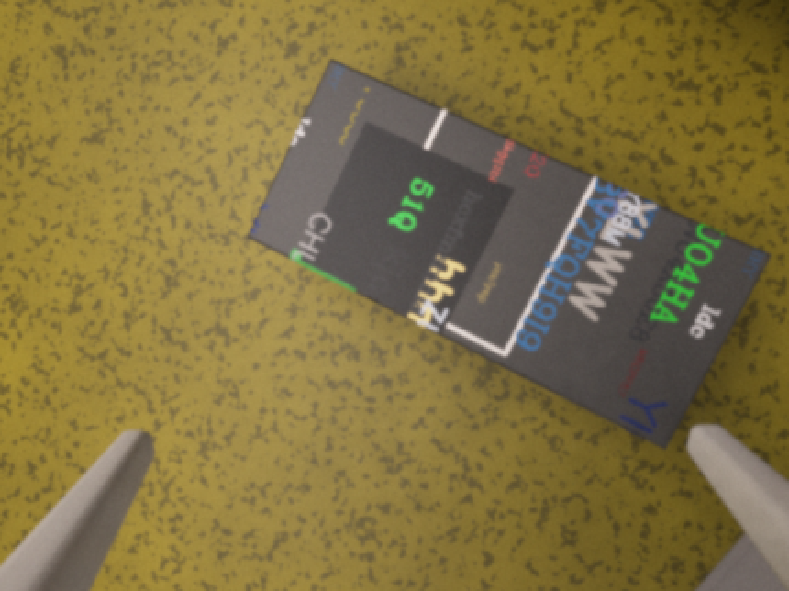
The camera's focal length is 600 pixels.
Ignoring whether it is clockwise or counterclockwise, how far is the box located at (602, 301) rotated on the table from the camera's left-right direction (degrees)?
27°
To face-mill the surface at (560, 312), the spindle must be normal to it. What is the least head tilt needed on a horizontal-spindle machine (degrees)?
90°
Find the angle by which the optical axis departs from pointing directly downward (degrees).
9°
